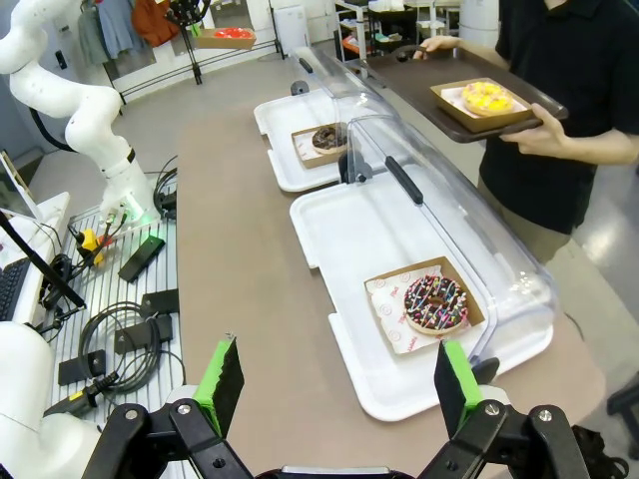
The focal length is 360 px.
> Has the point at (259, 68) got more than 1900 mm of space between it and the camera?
Yes.
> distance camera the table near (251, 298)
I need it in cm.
59 cm.
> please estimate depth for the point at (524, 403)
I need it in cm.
41 cm.
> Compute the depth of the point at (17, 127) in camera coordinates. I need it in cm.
290 cm.
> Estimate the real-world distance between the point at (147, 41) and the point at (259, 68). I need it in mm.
1277 mm.
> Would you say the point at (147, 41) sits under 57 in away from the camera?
No.
